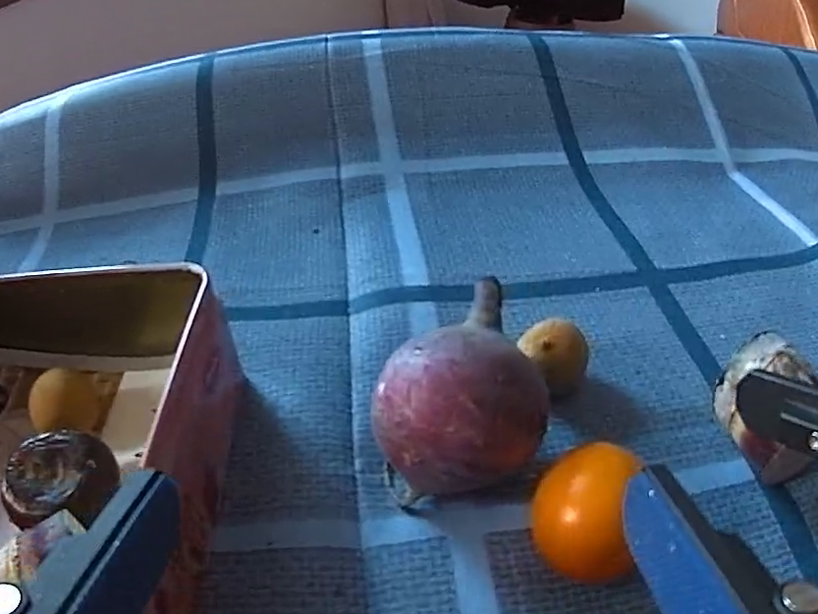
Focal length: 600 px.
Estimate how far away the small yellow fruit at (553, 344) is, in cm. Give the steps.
Physical size ≈ 2.4 cm
Opposite edges: (539, 322), (578, 382)
Size in the image = √((578 - 539)² + (382 - 322)²) = 72 px
Depth = focal length · physical size / size in the image = 600 · 2.4 / 72 = 20.0 cm
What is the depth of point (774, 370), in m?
0.16
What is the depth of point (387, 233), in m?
0.28
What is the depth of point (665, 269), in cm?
25.2
